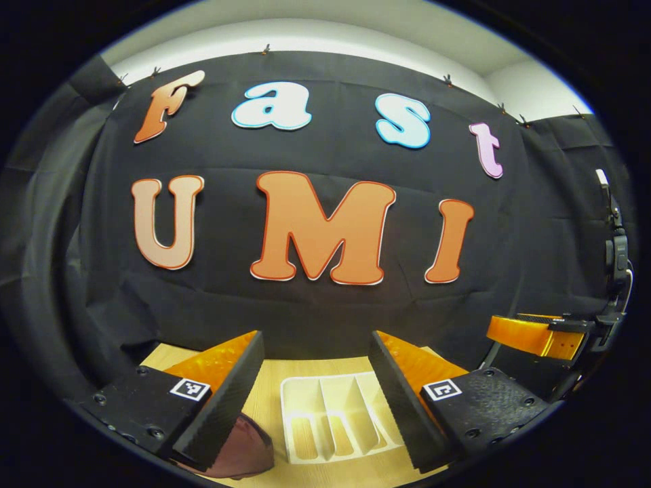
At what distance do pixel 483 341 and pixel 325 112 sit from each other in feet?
3.554

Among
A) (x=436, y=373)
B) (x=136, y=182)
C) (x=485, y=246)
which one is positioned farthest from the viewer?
(x=485, y=246)

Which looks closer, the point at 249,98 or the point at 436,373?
the point at 436,373

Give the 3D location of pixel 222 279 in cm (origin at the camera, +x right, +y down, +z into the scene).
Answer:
(-26.2, 10.2, 50.0)

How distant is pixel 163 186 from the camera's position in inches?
16.77

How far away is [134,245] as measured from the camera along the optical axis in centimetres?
42.8

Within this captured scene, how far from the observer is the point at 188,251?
46.5 centimetres

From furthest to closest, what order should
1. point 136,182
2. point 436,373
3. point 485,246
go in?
point 485,246, point 136,182, point 436,373

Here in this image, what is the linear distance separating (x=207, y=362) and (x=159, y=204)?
0.536 meters

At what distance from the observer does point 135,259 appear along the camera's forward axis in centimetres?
43.3

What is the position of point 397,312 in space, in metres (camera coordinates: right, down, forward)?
(0.215, 0.225, 0.585)

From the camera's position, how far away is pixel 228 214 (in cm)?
47.7

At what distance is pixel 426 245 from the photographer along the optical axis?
53.3 centimetres

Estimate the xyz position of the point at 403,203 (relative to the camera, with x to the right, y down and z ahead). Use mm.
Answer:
(195, -114, 510)

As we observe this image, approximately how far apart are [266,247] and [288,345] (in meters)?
0.334

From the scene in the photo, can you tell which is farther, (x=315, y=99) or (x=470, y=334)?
(x=470, y=334)

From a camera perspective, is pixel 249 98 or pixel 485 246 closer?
pixel 249 98

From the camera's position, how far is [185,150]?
1.385ft

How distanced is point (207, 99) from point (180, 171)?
26.6 centimetres

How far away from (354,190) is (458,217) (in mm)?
298

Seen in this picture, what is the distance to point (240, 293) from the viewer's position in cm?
51.4

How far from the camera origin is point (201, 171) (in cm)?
44.0

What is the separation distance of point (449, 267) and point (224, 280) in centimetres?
61.5
